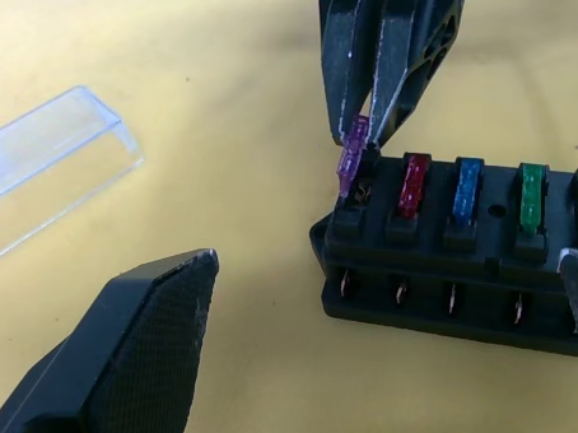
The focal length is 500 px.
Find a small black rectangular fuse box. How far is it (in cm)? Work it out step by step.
Pixel: (409, 261)
Edges: (497, 342), (513, 169)
Apparent size = √((513 - 497)² + (342 - 169)²) = 174 px
True size ≈ 5.1 cm
Depth = focal length · true size / apparent size = 500 · 5.1 / 174 = 14.7 cm
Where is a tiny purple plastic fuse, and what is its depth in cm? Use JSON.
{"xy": [355, 143], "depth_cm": 14.3}
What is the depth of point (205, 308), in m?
0.098
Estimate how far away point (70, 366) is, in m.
0.062
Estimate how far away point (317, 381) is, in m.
0.148
